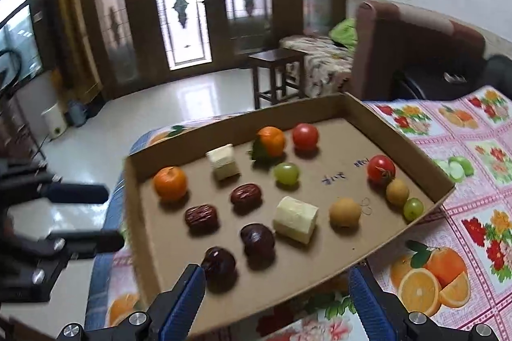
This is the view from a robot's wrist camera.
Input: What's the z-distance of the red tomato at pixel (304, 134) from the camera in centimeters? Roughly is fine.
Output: about 27 cm
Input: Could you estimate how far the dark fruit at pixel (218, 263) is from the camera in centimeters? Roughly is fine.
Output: about 18 cm
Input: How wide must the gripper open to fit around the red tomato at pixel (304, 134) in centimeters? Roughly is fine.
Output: about 3 cm
